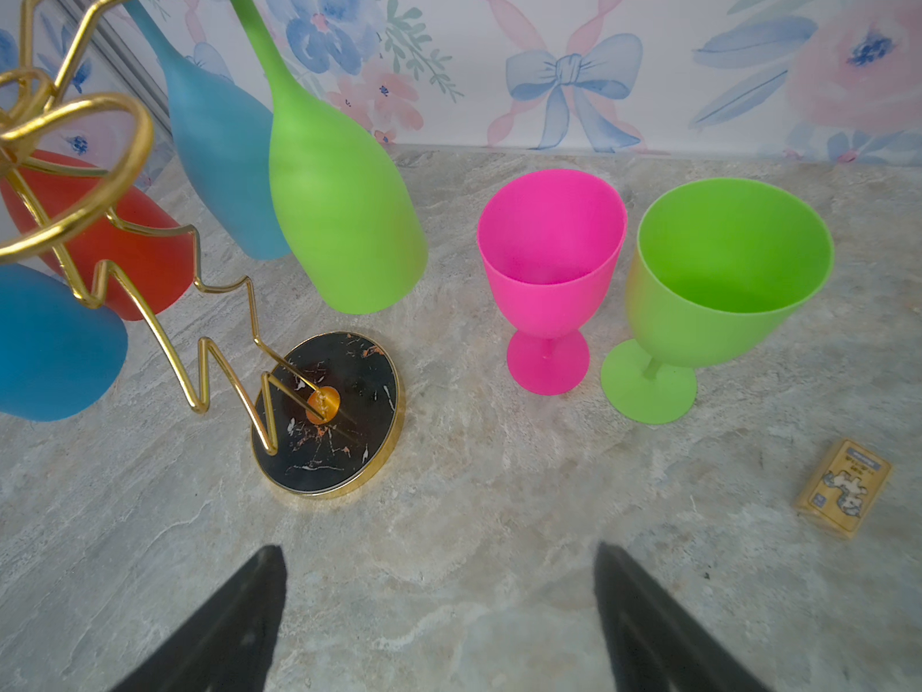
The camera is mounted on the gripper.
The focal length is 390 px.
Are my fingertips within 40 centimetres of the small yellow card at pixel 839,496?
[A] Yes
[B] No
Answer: A
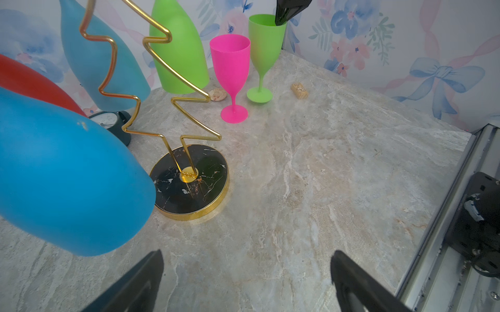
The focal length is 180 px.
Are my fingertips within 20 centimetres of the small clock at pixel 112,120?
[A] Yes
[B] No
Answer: B
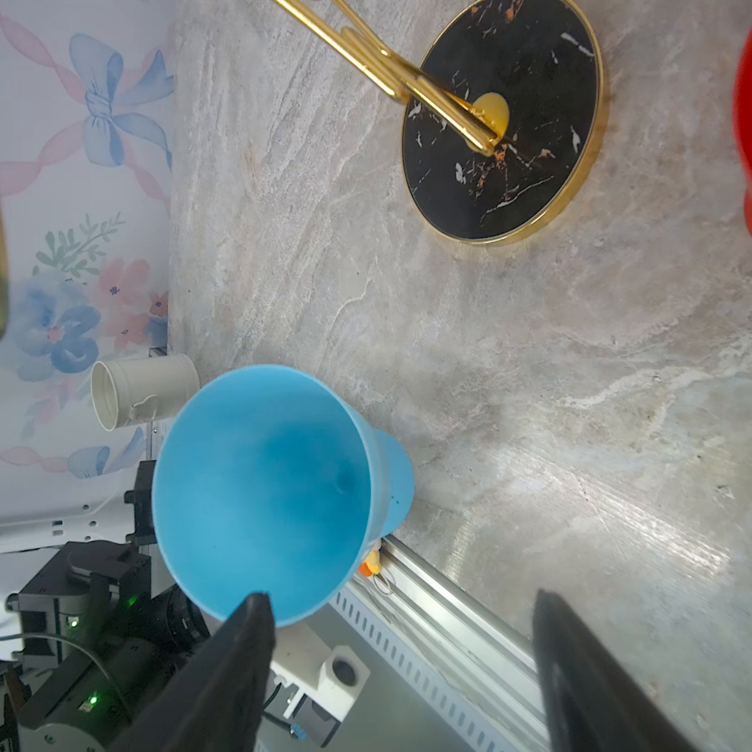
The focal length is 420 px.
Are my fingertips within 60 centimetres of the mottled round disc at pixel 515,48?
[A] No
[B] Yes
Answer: B
